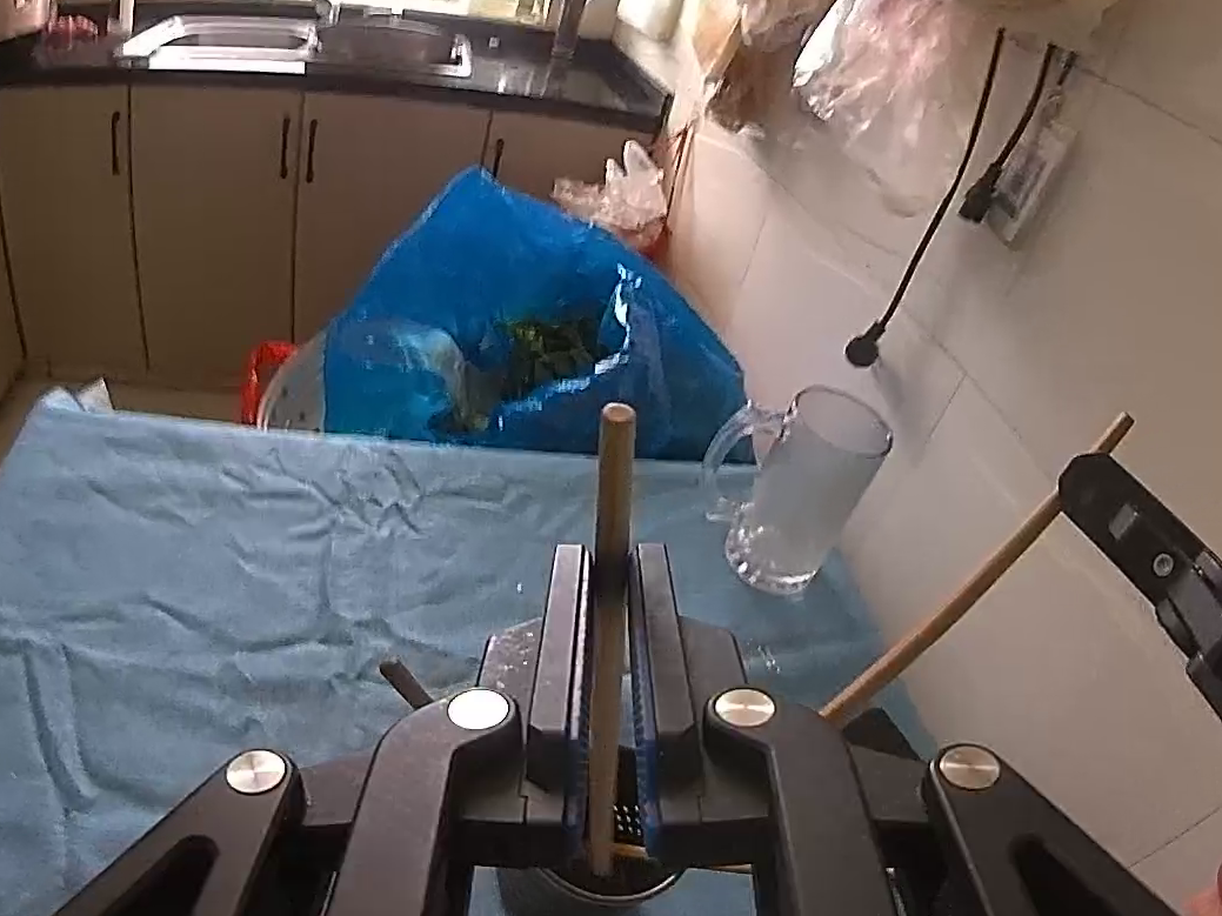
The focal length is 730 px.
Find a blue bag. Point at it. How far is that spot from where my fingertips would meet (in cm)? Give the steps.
Where the fingertips would meet: pixel (610, 567), depth ≈ 13.1 cm
Blue bag: pixel (418, 353), depth ≈ 76.4 cm
Forward = object depth - fingertip depth = 76.4 - 13.1 = 63.3 cm
Right of the fingertips ≈ -20.9 cm
Down from the fingertips ≈ -6.3 cm
Total distance = √(forward² + right² + down²) = √(63.3² + (-20.9)² + (-6.3)²) = 67.0 cm
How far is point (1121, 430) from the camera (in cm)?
15.4
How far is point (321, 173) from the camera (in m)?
1.300
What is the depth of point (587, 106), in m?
1.347
